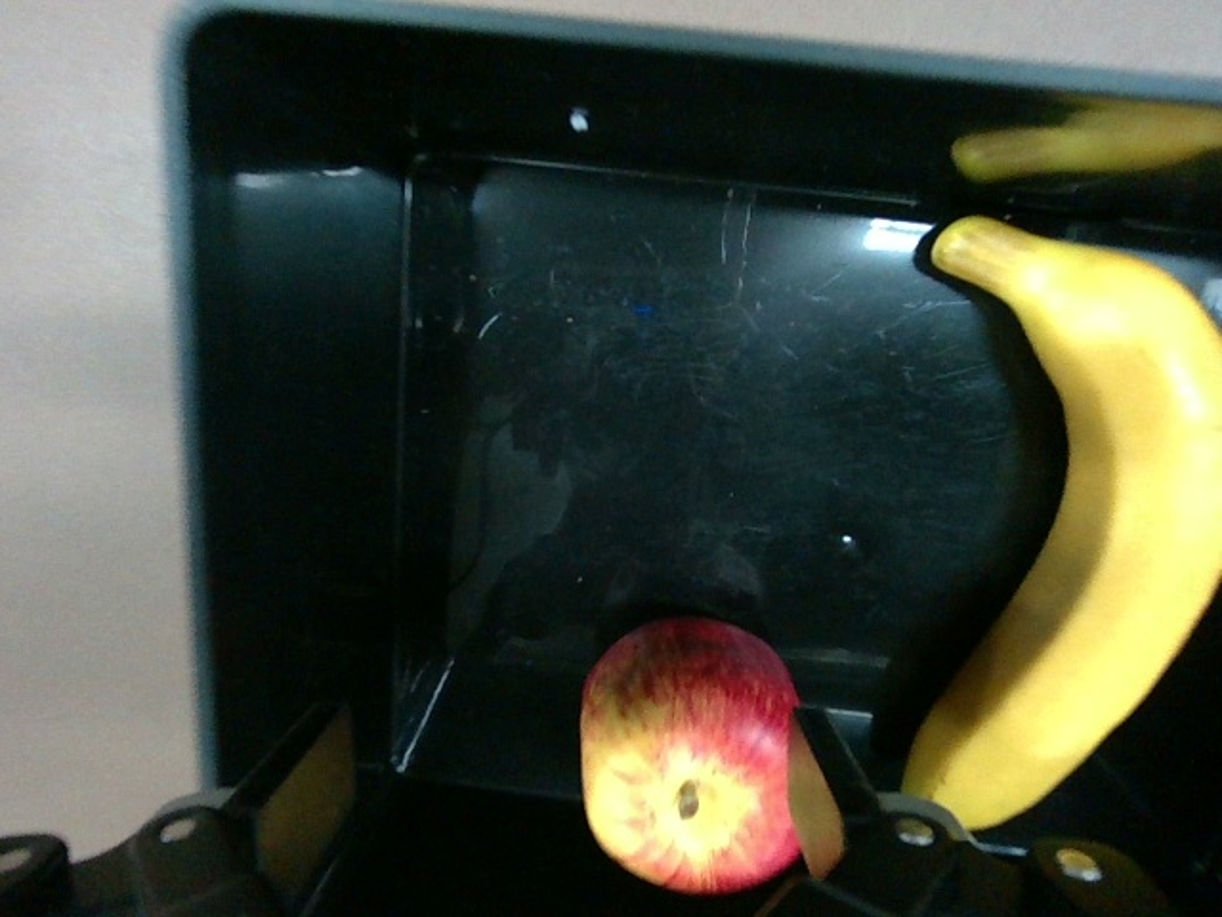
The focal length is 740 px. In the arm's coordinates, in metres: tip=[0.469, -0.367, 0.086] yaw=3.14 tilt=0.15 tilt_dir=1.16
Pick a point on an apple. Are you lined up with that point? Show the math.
Apple: at (690, 698)
Going straight down, the gripper lands at: (602, 590)
Error right in the picture ≈ 0.028 m
Error up in the picture ≈ -0.007 m
Picture right, in the arm's axes = (cos(yaw), sin(yaw)) = (cos(3.14), sin(3.14)) = (-1.000, 0.002)
Picture up, in the arm's axes = (-sin(yaw), cos(yaw)) = (-0.002, -1.000)
Move = error right × picture right + error up × picture up = 0.028 × (-1.000, 0.002) + (-0.007) × (-0.002, -1.000) = (-0.028, 0.007) m
Goal = tip + move = (0.469, -0.367) + (-0.028, 0.007) = (0.441, -0.360) m
Distance to move = √((-0.028)² + 0.007²) = 0.029 m
Lined up (within 0.02 m)? 0.029 ≥ 0.02, so no
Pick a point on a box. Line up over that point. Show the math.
Box: at (579, 342)
Going straight down, the gripper lands at: (602, 590)
Error right in the picture ≈ -0.004 m
Error up in the picture ≈ 0.084 m
Picture right, in the arm's axes = (cos(yaw), sin(yaw)) = (cos(3.14), sin(3.14)) = (-1.000, 0.002)
Picture up, in the arm's axes = (-sin(yaw), cos(yaw)) = (-0.002, -1.000)
Move = error right × picture right + error up × picture up = -0.004 × (-1.000, 0.002) + 0.084 × (-0.002, -1.000) = (0.004, -0.084) m
Goal = tip + move = (0.469, -0.367) + (0.004, -0.084) = (0.473, -0.451) m
Distance to move = √(0.004² + (-0.084)²) = 0.084 m
Lined up before the move (within 0.02 m)? 0.084 ≥ 0.02, so no
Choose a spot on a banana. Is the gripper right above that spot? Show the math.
Banana: at (1117, 587)
Going straight down, the gripper lands at: (602, 590)
Error right in the picture ≈ 0.146 m
Error up in the picture ≈ 0.017 m
Picture right, in the arm's axes = (cos(yaw), sin(yaw)) = (cos(3.14), sin(3.14)) = (-1.000, 0.002)
Picture up, in the arm's axes = (-sin(yaw), cos(yaw)) = (-0.002, -1.000)
Move = error right × picture right + error up × picture up = 0.146 × (-1.000, 0.002) + 0.017 × (-0.002, -1.000) = (-0.146, -0.017) m
Goal = tip + move = (0.469, -0.367) + (-0.146, -0.017) = (0.323, -0.384) m
Distance to move = √((-0.146)² + (-0.017)²) = 0.147 m
Lined up (within 0.02 m)? 0.147 ≥ 0.02, so no
